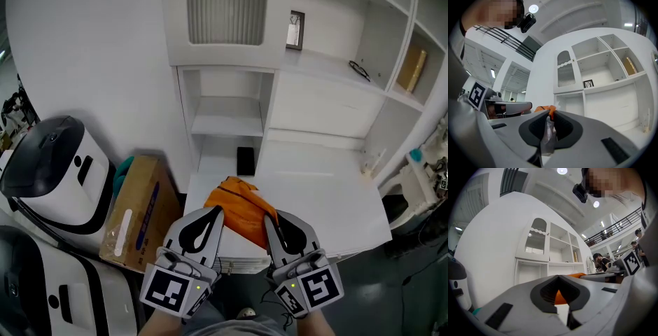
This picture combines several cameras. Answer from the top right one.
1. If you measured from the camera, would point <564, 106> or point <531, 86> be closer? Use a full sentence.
Weighing point <564, 106> against point <531, 86> for camera distance, the nearer is point <564, 106>.
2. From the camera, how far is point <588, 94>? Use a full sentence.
Seen from the camera, point <588, 94> lies at a depth of 51.6 centimeters.
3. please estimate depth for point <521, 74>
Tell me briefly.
From the lens, point <521, 74> is about 237.6 centimeters away.
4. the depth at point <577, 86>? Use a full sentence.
Seen from the camera, point <577, 86> lies at a depth of 40.3 centimeters.
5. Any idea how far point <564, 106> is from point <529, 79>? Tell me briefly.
Going straight from point <564, 106> to point <529, 79> covers 149.7 centimeters.
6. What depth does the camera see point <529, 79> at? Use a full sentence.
From the viewpoint of this photo, point <529, 79> is 167.3 centimeters away.
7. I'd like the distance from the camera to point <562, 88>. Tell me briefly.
By my estimate, point <562, 88> is 48.4 centimeters from the camera.
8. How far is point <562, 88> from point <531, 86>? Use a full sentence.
A straight line from point <562, 88> to point <531, 86> would be 123.1 centimeters long.
